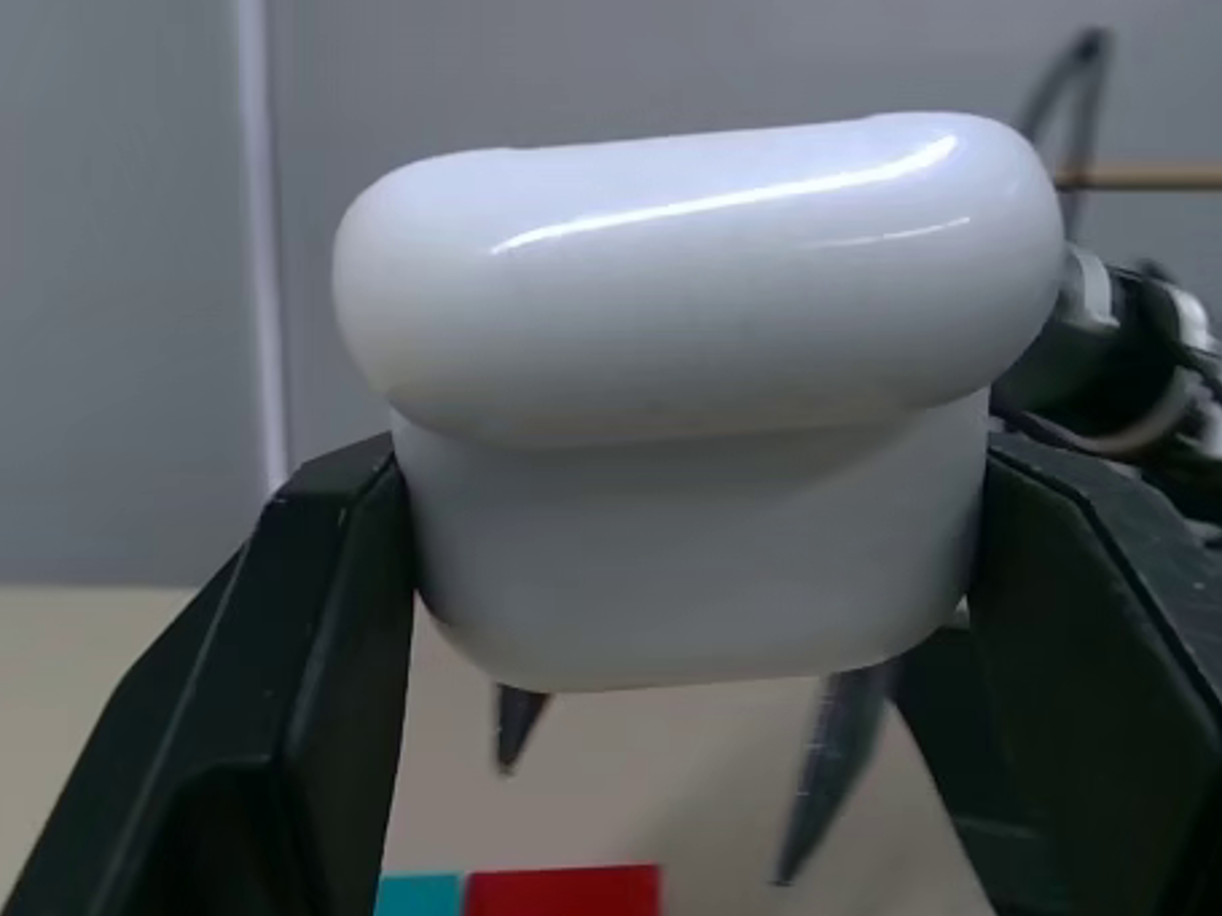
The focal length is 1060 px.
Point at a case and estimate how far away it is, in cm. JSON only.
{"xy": [696, 396], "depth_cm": 7.4}
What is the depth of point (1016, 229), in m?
0.073
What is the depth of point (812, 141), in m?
0.076
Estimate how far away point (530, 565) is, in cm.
8.8
